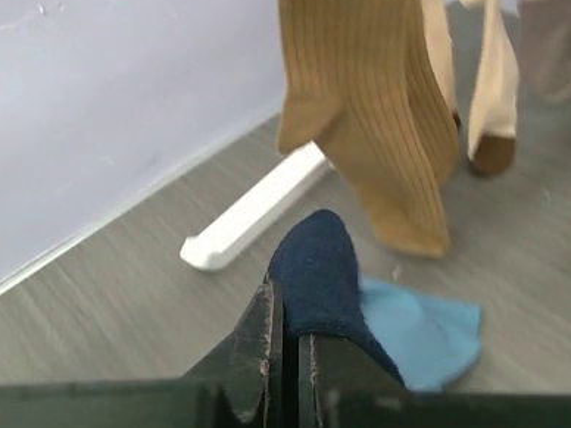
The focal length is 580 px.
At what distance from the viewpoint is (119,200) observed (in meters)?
0.64

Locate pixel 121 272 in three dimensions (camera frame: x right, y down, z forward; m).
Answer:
(-0.142, 0.051, 0.502)

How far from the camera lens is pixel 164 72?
0.60 m

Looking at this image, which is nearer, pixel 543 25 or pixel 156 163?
pixel 543 25

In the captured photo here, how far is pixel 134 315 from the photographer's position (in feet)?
1.53

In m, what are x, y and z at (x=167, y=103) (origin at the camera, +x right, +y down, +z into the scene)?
(-0.124, -0.116, 0.616)

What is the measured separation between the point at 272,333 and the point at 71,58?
49.4 centimetres

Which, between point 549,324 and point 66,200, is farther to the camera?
point 66,200

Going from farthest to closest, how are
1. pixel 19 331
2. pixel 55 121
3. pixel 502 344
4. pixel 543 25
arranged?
pixel 55 121 > pixel 19 331 > pixel 543 25 > pixel 502 344

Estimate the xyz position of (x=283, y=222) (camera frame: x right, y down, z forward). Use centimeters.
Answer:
(-0.2, 0.8, 50.3)

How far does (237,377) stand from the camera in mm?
86

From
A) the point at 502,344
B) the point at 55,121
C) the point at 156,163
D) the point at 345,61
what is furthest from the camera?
the point at 156,163

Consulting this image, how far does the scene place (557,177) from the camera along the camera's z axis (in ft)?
1.56

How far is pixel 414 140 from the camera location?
363mm

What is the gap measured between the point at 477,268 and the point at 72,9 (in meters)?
0.41

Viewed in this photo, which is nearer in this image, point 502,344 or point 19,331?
point 502,344

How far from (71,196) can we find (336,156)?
0.33 m

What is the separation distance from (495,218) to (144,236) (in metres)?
0.30

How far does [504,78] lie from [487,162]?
0.07 m

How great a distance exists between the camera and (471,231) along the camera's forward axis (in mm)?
454

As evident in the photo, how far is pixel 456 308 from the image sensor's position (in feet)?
1.30

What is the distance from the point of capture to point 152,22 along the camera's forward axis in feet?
1.85

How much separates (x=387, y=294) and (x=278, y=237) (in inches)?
5.85
